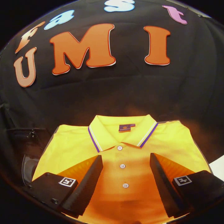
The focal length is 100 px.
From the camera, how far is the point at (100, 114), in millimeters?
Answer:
678 millimeters
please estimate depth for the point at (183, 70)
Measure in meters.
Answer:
0.485 meters
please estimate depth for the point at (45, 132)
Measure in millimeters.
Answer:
774 millimeters
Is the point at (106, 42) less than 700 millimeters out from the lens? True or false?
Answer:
True
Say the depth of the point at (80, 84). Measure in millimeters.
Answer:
561 millimeters
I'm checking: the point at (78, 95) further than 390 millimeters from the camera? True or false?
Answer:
True
